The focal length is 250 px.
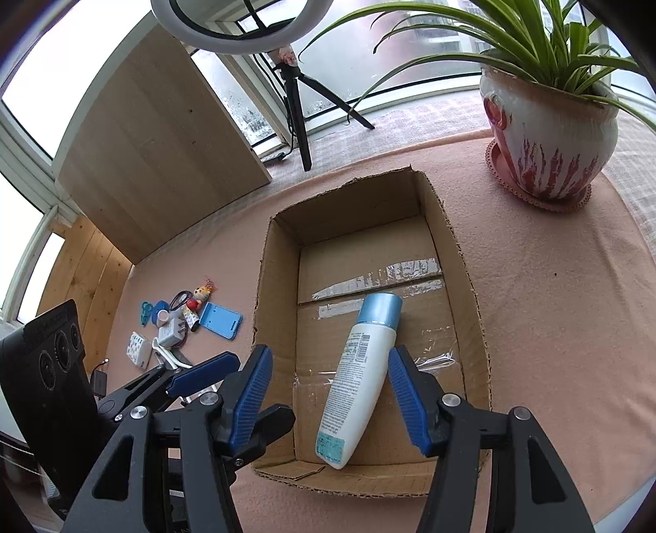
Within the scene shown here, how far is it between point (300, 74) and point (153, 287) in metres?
0.527

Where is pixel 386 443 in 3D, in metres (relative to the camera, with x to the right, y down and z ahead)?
(0.047, 0.131, 0.176)

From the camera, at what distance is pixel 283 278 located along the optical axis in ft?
0.873

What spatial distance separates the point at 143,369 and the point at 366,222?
18.56 inches

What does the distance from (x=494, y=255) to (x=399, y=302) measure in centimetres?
11.3

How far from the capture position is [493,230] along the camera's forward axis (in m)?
0.220

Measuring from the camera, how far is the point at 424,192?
0.222 metres

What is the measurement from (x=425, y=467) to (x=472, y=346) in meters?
0.101

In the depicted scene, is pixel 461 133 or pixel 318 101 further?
pixel 318 101

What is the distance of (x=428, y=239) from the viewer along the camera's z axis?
242 millimetres

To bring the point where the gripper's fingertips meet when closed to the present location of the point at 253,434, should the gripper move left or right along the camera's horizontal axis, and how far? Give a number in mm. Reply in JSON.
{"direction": "left", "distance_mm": 39}

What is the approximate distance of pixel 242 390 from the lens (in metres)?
0.083

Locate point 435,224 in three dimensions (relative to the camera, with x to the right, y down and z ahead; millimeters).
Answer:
(98, -55, 214)

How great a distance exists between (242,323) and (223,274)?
106 millimetres

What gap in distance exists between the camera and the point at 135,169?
388 millimetres

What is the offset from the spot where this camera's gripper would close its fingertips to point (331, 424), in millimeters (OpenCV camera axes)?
(1, 69, 42)

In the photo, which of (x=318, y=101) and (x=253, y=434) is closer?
(x=253, y=434)

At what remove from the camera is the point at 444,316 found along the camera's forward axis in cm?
20.4

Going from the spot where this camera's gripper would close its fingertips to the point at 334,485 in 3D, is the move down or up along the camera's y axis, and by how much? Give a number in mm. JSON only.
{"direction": "down", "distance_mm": 101}

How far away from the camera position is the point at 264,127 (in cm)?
47.8

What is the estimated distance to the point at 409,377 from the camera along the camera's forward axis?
9.0 cm

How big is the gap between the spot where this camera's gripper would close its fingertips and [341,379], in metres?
0.070

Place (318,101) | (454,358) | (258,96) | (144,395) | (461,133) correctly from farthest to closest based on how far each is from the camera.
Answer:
(318,101)
(258,96)
(461,133)
(454,358)
(144,395)

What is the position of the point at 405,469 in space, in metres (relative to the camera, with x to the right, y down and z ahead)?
(0.059, 0.144, 0.152)

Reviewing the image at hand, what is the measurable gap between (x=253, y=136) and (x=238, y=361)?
0.530m

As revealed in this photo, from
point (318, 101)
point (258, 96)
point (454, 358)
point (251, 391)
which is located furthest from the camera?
point (318, 101)
